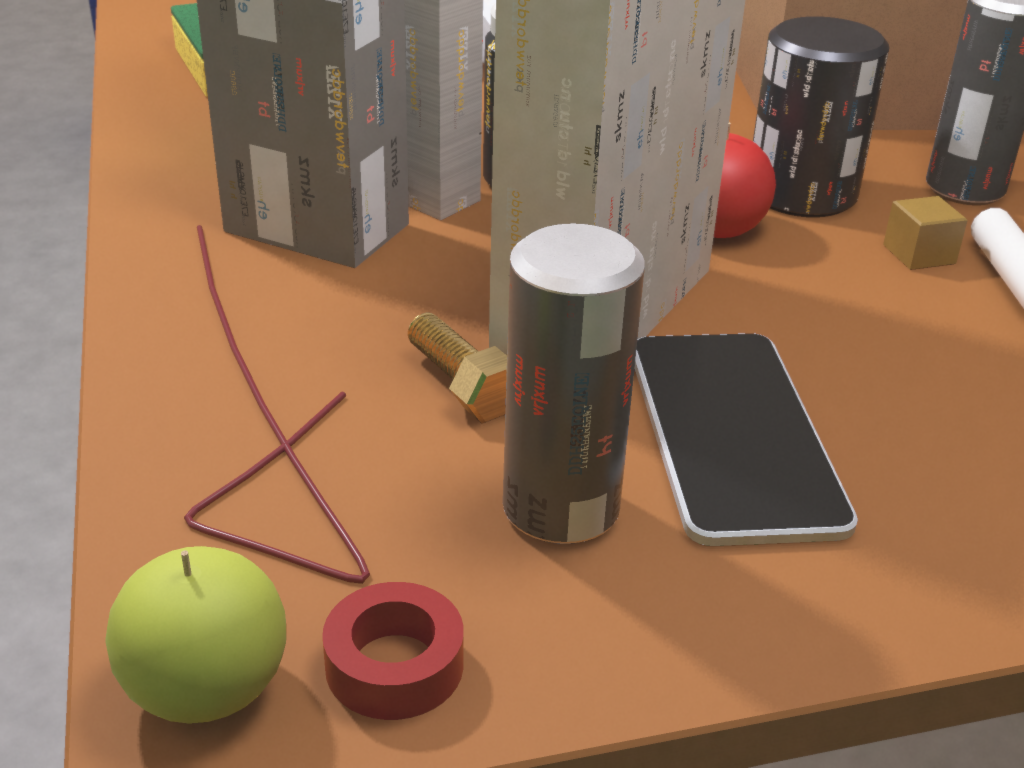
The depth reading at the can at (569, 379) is 495 mm.
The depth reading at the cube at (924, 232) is 745 mm.
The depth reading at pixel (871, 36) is 776 mm.
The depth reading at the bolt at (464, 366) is 612 mm.
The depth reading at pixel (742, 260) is 764 mm.
